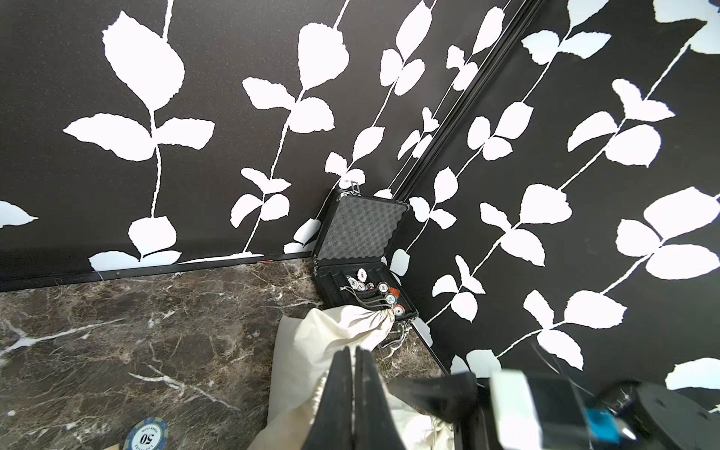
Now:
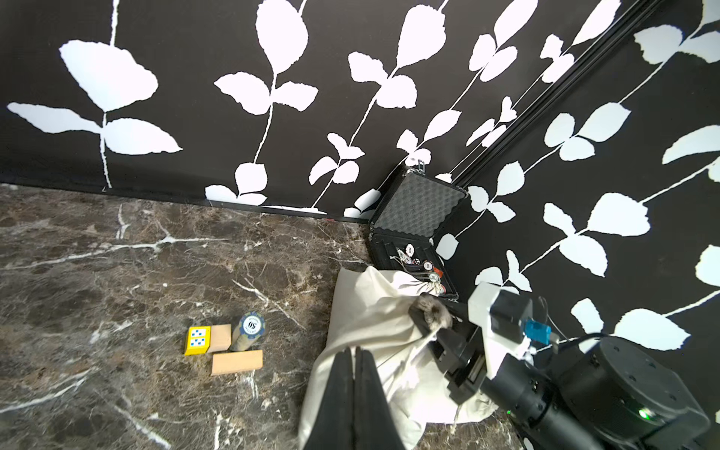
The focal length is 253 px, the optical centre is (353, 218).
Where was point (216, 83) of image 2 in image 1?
[67, 131]
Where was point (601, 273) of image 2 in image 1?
[541, 263]
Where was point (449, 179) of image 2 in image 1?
[389, 194]
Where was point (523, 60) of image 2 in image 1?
[431, 71]
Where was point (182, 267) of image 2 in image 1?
[46, 378]
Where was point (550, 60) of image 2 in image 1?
[456, 69]
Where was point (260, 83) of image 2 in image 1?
[133, 124]
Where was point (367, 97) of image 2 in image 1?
[277, 124]
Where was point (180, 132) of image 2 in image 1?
[29, 198]
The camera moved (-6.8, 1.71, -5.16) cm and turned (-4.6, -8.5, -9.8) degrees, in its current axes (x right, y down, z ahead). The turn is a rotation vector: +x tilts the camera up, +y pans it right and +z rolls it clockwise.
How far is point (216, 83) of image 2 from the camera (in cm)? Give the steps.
Match in image 1: (67, 131)
Lens distortion: small, but non-square pixels can throw off triangulation
Estimated depth: about 41.3 cm
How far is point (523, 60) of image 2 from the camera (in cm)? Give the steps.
Match in image 1: (431, 71)
Lens distortion: small, but non-square pixels can throw off triangulation
Estimated depth: about 59.7 cm
